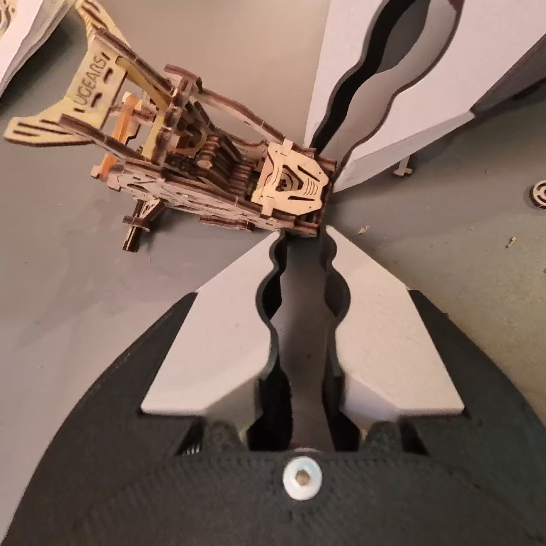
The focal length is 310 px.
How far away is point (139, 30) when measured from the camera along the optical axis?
198mm

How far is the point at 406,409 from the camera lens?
0.200 ft

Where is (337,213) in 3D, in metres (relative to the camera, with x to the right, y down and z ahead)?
(0.033, -0.030, 0.152)

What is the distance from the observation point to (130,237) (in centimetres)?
16.2

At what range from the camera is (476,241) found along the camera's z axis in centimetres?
13.6

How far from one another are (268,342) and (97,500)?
41mm

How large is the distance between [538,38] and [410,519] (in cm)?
11.8

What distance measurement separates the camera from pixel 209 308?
0.091 m

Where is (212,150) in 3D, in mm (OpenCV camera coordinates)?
(-23, -50, 127)

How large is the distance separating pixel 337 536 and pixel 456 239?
0.437ft

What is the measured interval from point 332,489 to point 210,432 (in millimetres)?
24

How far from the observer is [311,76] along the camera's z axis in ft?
0.554

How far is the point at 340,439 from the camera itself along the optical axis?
0.439 feet

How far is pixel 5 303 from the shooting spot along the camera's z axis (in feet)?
0.587

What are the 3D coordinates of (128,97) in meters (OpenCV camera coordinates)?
(-0.062, -0.076, 0.140)

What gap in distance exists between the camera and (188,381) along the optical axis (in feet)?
0.235
